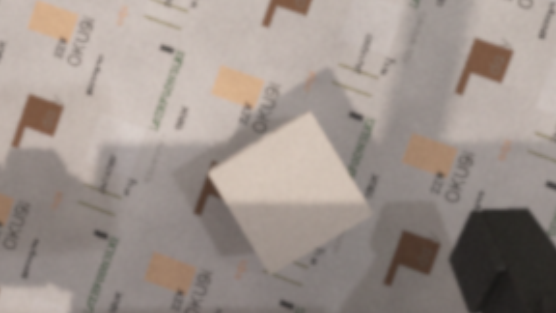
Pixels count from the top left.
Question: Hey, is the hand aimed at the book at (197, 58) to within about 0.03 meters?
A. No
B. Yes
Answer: B

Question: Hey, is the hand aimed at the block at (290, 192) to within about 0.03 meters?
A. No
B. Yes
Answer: B

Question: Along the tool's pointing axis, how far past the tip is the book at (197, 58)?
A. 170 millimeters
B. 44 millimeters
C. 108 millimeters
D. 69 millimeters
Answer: B

